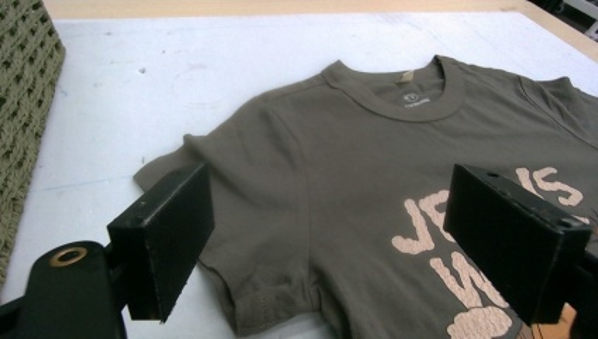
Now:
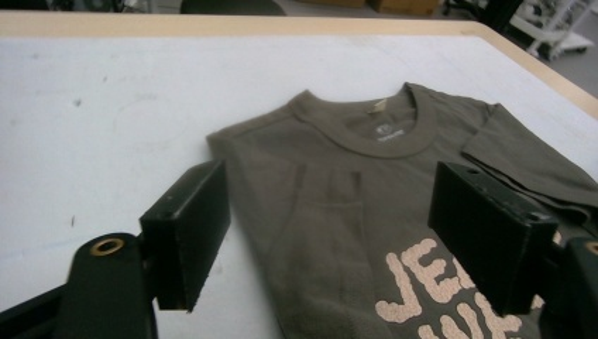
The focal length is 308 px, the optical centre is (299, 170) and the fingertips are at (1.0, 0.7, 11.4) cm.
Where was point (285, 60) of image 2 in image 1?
[320, 35]
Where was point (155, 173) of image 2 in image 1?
[206, 126]
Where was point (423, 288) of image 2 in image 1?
[437, 229]
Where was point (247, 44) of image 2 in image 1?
[285, 21]
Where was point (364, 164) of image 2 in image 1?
[389, 126]
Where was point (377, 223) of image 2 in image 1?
[398, 175]
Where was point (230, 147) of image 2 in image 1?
[268, 107]
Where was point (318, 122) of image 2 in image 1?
[348, 89]
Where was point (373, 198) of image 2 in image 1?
[396, 154]
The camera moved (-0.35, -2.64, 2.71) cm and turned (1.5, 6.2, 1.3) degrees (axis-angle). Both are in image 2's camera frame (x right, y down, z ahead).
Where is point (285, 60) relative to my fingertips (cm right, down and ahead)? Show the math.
In image 1: (320, 35)
Lens distortion: small
Without the rotation = (320, 35) rotated by (-1.5, -6.2, -1.3) degrees = (284, 45)
Parallax in y = 45 - 60 = -15 px
Pixels from centre = 45 - 170 = -125 px
Depth = (focal length × move down - pixels from centre × move ahead) / parallax = (308 × (-2.64) - (-125) × 2.71) / (-15) = (-813.12 - (-338.75)) / (-15) = -474.37 / (-15) = 31.6 cm
Right of the camera = (x - centre x) × depth / focal length = (285 - 299) × 31.6 / 308 = -1.4 cm
Down from the camera = (y - centre y) × depth / focal length = (60 - 170) × 31.6 / 308 = -11.3 cm
From the fingertips = (right, down, depth) - fingertips = (-1.4, -11.3, 31.6) - (1.0, 0.7, 11.4) = (-2.4, -12.0, 20.2) cm
Between the fingers? no
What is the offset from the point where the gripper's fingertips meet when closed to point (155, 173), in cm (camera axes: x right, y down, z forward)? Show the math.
In image 1: (206, 126)
Lens distortion: small
Without the rotation = (206, 126) rotated by (-1.5, -6.2, -1.3) degrees = (168, 135)
Parallax in y = 135 - 173 = -38 px
Pixels from centre = 135 - 170 = -35 px
Depth = (focal length × move down - pixels from centre × move ahead) / parallax = (308 × (-2.64) - (-35) × 2.71) / (-38) = (-813.12 - (-94.85)) / (-38) = -718.27 / (-38) = 18.9 cm
Right of the camera = (x - centre x) × depth / focal length = (155 - 299) × 18.9 / 308 = -8.8 cm
Down from the camera = (y - centre y) × depth / focal length = (173 - 170) × 18.9 / 308 = 0.2 cm
From the fingertips = (right, down, depth) - fingertips = (-8.8, 0.2, 18.9) - (1.0, 0.7, 11.4) = (-9.8, -0.5, 7.5) cm
Between the fingers? no
